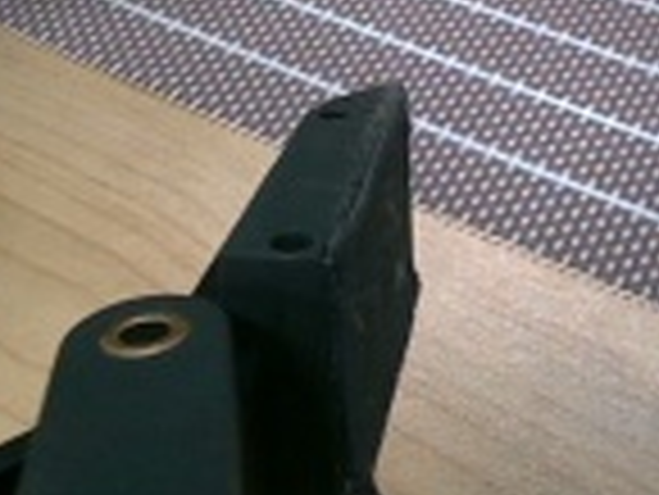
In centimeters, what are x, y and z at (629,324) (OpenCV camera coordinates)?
(4.0, 1.1, 12.8)

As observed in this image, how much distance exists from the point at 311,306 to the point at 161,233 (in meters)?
0.078

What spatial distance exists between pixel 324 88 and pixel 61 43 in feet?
0.150

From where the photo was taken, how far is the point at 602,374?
126mm

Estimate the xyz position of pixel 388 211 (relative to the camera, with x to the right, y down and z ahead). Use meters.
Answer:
(0.006, -0.003, 0.093)

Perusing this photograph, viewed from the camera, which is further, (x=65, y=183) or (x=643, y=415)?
(x=65, y=183)

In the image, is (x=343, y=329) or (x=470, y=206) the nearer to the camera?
(x=343, y=329)

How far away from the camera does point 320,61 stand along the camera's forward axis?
160 mm

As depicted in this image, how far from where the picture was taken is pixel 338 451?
3.11 inches

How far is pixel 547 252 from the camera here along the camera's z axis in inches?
5.35

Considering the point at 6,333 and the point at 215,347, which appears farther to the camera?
the point at 6,333

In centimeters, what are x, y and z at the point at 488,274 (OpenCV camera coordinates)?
(2.2, 0.4, 13.6)

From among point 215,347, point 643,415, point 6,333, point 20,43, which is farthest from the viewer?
point 20,43

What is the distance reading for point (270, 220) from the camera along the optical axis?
0.260ft

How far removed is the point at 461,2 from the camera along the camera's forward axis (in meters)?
0.162

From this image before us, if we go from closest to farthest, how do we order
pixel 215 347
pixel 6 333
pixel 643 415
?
pixel 215 347
pixel 643 415
pixel 6 333

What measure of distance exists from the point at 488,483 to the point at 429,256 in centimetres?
3.3

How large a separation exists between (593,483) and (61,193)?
8.7 centimetres

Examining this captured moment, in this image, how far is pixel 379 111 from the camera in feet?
0.318

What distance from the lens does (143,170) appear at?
0.509 feet

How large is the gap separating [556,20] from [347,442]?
10.0 cm

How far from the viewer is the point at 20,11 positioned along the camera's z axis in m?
0.177

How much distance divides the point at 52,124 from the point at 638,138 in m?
0.090
